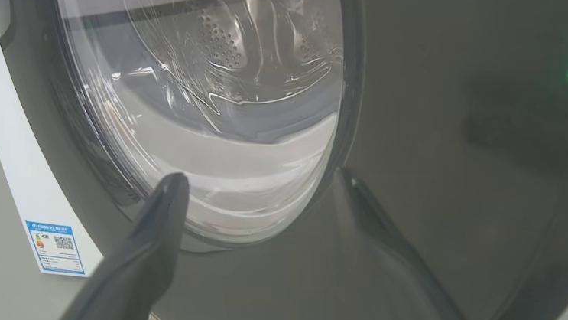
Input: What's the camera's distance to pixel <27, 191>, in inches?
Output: About 19.2 in.
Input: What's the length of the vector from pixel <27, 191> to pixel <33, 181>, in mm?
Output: About 22 mm.
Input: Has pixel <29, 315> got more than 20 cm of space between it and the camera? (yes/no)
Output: Yes.
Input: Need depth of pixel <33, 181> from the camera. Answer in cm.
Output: About 47.7 cm.
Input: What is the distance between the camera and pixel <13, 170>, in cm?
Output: About 46.7 cm.
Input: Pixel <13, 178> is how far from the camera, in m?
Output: About 0.476 m.
